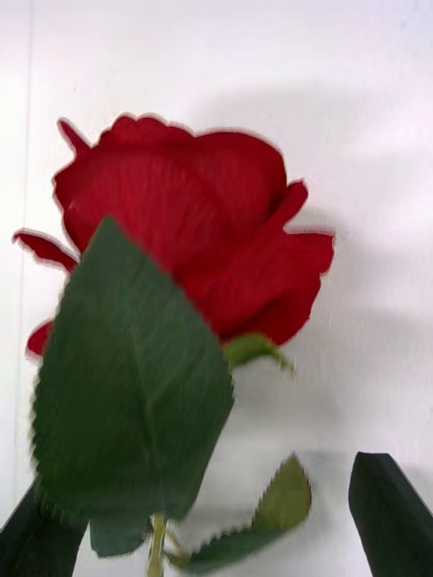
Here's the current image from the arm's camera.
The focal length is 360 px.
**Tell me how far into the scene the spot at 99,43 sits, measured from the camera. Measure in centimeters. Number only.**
17.2

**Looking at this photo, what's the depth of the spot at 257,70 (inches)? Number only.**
5.5

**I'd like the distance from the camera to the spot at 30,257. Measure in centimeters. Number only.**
17.3

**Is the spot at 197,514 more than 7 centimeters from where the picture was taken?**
yes

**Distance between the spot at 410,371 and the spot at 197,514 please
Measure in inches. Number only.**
3.5

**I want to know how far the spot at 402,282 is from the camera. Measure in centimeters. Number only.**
11.2

